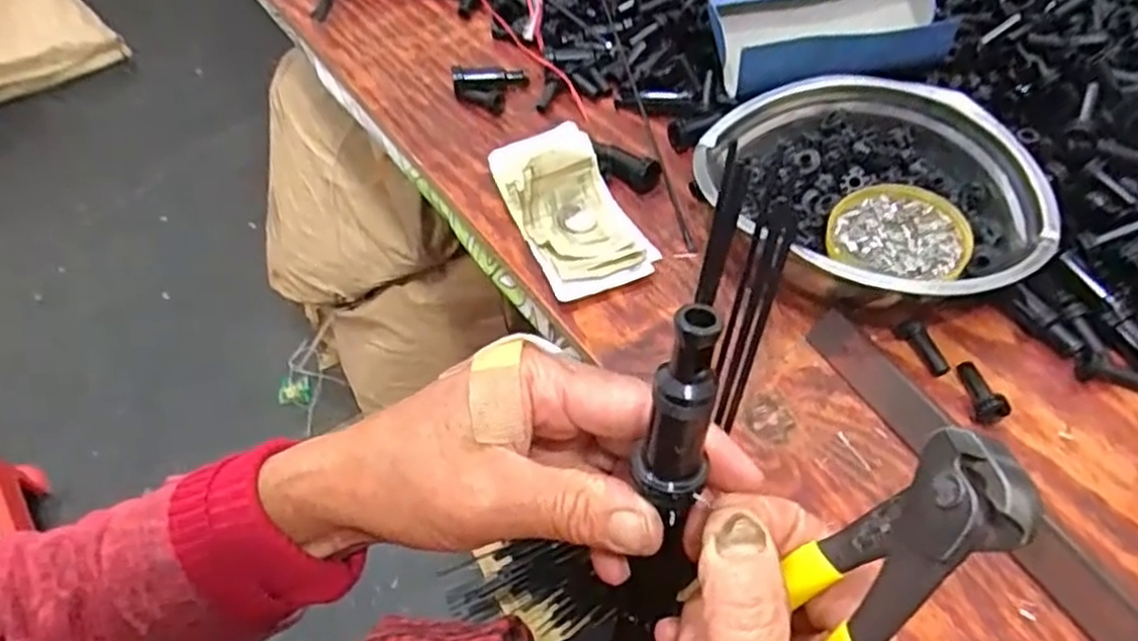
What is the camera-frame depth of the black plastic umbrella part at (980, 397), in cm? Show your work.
Edge pixels: (969, 361), (992, 424)
Physical size across the line of sight: about 3.9 cm
Size in pixels = sqrt((992 - 969)^2 + (424 - 361)^2) = 67 px
Focal length: about 750 px
Distance = focal length * physical size / size in pixels = 750 * 3.9 / 67 = 43.7 cm
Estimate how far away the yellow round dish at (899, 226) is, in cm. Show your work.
Edge pixels: (828, 214), (974, 246)
Physical size across the line of sight: about 9.6 cm
Size in pixels = sqrt((974 - 828)^2 + (246 - 214)^2) = 149 px
Distance = focal length * physical size / size in pixels = 750 * 9.6 / 149 = 48.3 cm
